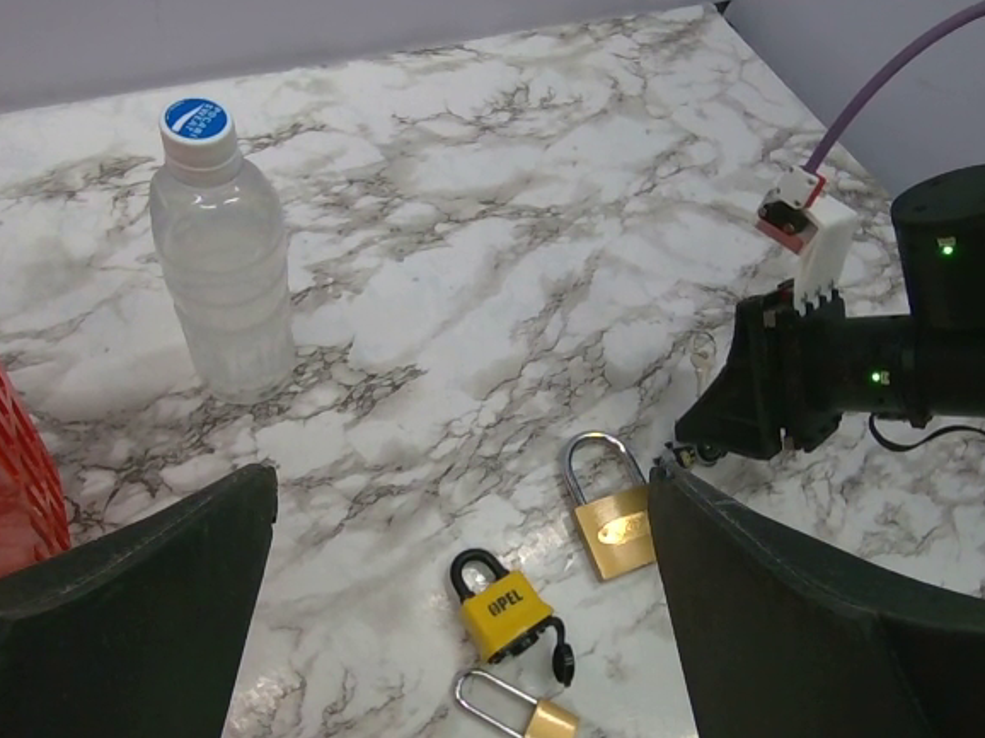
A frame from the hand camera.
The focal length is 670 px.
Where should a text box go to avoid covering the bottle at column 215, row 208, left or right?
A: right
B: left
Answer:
A
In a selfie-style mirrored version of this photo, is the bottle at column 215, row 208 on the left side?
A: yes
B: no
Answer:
B
